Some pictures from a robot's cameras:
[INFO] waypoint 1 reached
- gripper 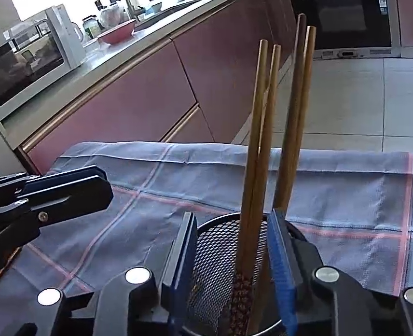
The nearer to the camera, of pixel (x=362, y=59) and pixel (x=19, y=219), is pixel (x=19, y=219).
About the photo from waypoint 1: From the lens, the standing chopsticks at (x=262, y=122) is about 160 millimetres away.
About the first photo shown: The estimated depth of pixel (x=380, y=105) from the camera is 1503 millimetres.
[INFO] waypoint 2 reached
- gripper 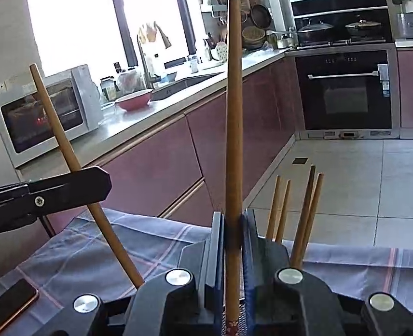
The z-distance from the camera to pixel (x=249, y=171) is 1793 millimetres.
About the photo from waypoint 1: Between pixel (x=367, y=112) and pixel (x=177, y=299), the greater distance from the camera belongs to pixel (x=367, y=112).
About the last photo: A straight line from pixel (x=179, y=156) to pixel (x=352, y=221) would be 969 millimetres long.
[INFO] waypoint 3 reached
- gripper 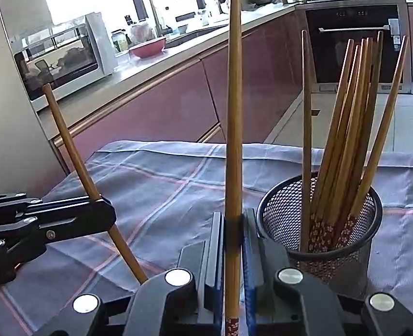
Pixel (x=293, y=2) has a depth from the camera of 2200 millimetres.
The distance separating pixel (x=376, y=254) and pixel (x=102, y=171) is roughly 467 millimetres.
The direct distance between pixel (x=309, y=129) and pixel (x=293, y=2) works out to 2516 millimetres.
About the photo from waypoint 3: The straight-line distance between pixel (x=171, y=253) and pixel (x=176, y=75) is 862 millimetres.
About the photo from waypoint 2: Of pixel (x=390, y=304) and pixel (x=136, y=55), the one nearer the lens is pixel (x=390, y=304).
